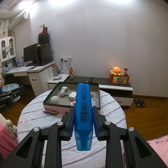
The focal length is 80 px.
Query: At what distance from the camera does the blue highlighter at (84, 110) appear? A rough figure will do.
Result: 4 inches.
Query: Compute the depth of the pink-sided open box at (53, 108) in camera coordinates. A rough figure will do.
Result: 14 inches.
Query: quick check: the white ball at (55, 99) or the white charger at (73, 96) closer to cam?
Result: The white ball.
Query: Need depth of the surface at (119, 53) from the camera. A rough figure will do.
Result: 49 inches.
Query: How far apart are the white plug at (65, 91) and the white ball at (55, 99) in real space, point to point? A rough figure will do.
Result: 5 inches.
